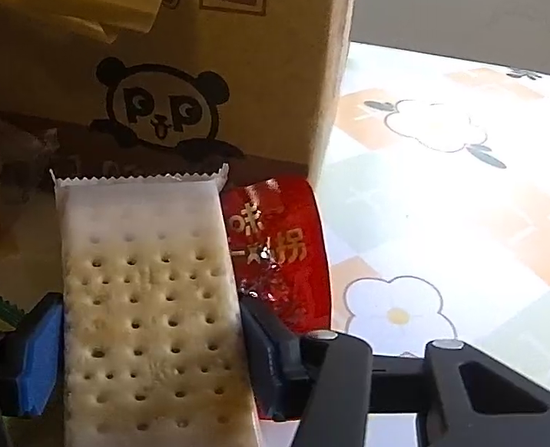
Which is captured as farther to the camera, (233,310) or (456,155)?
(456,155)

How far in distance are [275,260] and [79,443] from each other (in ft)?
0.29

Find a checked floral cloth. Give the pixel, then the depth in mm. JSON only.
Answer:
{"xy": [539, 216], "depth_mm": 240}

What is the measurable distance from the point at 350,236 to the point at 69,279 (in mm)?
120

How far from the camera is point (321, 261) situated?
183 mm

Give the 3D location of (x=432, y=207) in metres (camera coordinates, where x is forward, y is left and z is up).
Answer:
(0.239, -0.068, 0.006)

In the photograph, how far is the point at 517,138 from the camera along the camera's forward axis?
0.29 metres

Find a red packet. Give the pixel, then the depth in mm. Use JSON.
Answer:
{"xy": [278, 254], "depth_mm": 180}

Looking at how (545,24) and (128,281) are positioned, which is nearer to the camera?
(128,281)

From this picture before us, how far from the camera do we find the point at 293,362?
0.327 feet

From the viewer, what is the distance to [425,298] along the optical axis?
0.20 meters

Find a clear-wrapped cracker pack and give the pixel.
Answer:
(155, 308)

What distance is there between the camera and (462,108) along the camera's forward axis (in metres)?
0.31

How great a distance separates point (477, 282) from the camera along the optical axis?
0.674ft

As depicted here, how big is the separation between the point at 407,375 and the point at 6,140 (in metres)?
0.16

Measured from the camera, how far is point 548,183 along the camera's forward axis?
0.857 feet

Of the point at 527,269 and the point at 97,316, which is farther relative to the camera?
the point at 527,269

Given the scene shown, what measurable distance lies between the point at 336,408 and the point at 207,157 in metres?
0.13

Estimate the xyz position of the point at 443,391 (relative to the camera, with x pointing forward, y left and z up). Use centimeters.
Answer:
(8.0, -2.6, -2.5)

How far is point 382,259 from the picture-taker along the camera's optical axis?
21.1 cm
